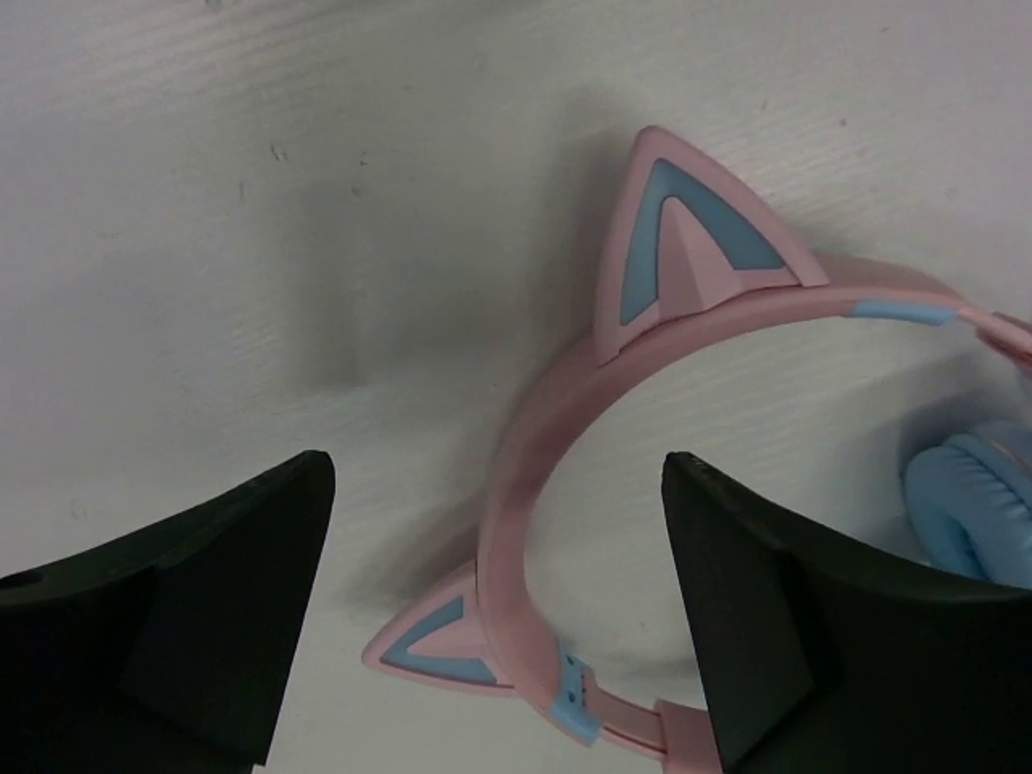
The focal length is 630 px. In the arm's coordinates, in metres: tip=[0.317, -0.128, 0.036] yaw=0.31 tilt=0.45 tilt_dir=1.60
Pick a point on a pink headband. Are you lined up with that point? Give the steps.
Pink headband: at (703, 266)
Going straight down, the gripper lands at: (484, 399)
Offset right in the picture ~ 0.047 m
Offset up in the picture ~ 0.045 m
Picture right, in the arm's axes = (cos(yaw), sin(yaw)) = (cos(0.31), sin(0.31)) = (0.952, 0.305)
Picture up, in the arm's axes = (-sin(yaw), cos(yaw)) = (-0.305, 0.952)
Move = offset right * picture right + offset up * picture up = 0.047 * (0.952, 0.305) + 0.045 * (-0.305, 0.952) = (0.031, 0.057) m
New position = tip + move = (0.317, -0.128) + (0.031, 0.057) = (0.348, -0.071) m
Distance to move = sqrt(0.031**2 + 0.057**2) = 0.065 m
Lined up (within 0.02 m)? 0.065 >= 0.02, so no
